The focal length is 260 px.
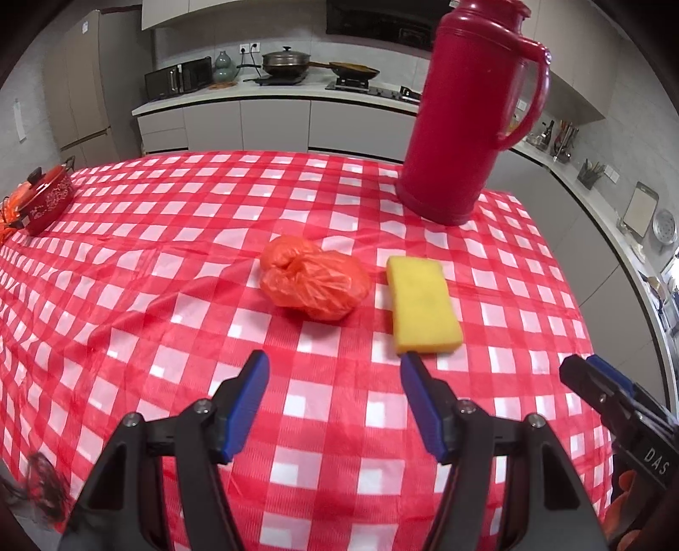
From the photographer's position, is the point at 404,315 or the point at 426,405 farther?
the point at 404,315

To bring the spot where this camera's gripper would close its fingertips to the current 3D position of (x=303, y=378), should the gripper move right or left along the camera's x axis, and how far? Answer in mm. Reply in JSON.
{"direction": "left", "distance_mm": 22}

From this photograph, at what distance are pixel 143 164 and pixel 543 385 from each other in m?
0.782

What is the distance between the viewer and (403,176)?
13.75 inches

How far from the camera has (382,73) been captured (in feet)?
4.442

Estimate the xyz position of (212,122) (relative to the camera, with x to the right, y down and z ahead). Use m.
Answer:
(-0.747, -1.049, 1.261)

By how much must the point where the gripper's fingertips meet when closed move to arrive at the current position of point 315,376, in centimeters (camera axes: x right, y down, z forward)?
(-1.2, 3.5, 6.8)

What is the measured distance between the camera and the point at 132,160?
42.8 cm

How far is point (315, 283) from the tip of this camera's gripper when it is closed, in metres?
0.072

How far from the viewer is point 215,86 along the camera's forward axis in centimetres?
124.5

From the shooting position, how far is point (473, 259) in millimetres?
302

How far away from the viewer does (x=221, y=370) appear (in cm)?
19.1

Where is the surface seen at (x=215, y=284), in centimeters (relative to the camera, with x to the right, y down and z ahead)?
(-11.2, -0.4, 23.4)

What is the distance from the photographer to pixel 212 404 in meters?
0.075

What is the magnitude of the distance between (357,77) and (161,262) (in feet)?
5.411

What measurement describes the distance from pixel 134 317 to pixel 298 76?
174.1 cm

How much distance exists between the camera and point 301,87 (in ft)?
3.839

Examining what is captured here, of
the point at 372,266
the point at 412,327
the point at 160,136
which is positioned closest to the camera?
the point at 412,327

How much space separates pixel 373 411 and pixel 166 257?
0.269 meters

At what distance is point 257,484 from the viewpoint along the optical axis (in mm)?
141

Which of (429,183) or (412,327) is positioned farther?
(429,183)

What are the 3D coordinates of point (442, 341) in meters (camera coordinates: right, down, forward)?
(0.094, 0.045, 0.202)

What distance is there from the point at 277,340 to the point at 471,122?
0.318 metres

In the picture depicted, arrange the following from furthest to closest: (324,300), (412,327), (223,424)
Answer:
(412,327), (324,300), (223,424)

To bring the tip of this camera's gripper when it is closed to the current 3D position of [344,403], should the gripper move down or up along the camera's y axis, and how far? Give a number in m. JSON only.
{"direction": "down", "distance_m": 0.054}

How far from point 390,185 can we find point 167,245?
1.106ft

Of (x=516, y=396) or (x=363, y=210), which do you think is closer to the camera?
(x=516, y=396)
